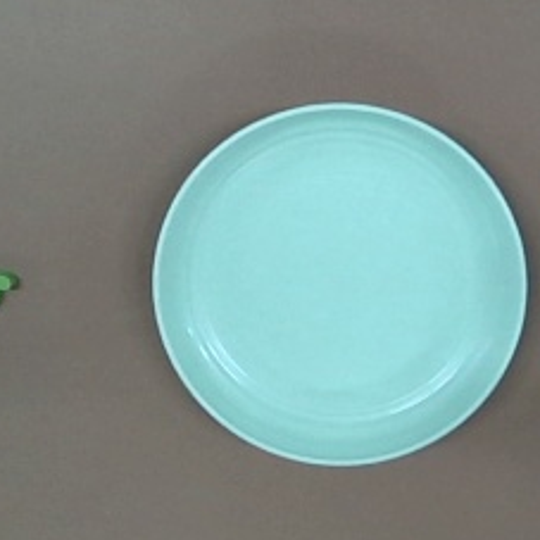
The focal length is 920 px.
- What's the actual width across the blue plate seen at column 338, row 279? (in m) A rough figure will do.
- 0.20 meters
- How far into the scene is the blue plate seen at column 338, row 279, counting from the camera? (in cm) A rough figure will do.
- 51 centimeters
